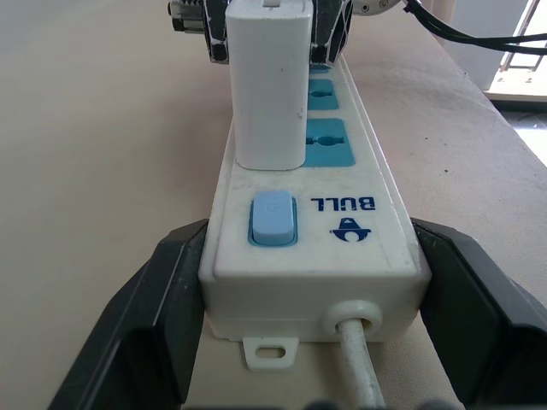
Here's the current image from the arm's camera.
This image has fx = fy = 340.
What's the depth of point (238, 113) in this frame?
9.7 centimetres
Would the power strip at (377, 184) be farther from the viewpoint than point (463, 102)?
no
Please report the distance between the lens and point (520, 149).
18.1 centimetres
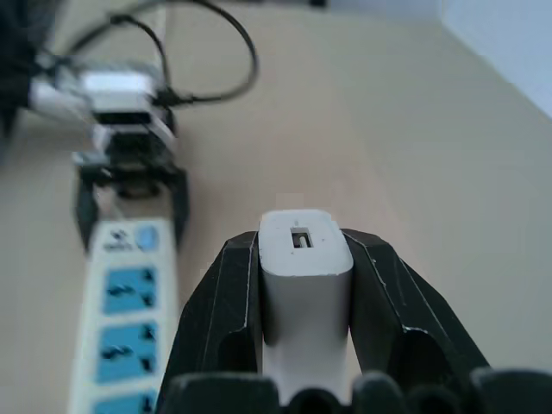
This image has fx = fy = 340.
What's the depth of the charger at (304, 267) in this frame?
7.4 centimetres
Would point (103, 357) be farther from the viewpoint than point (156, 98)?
no
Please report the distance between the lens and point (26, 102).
32.9 centimetres
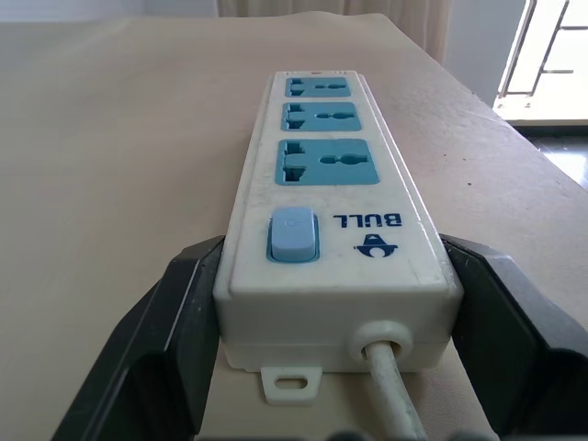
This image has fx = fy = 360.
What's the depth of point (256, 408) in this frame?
9.3 centimetres
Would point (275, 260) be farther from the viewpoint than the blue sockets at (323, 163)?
no
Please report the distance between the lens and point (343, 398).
9.4 centimetres
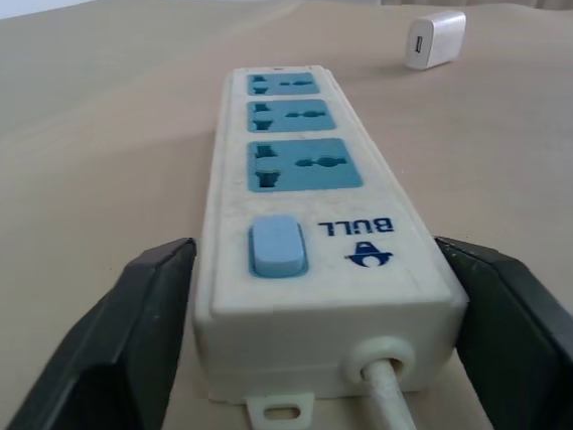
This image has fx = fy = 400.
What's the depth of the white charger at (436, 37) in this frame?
29.8 centimetres
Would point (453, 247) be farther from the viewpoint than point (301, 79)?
no
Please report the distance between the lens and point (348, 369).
8.8 centimetres
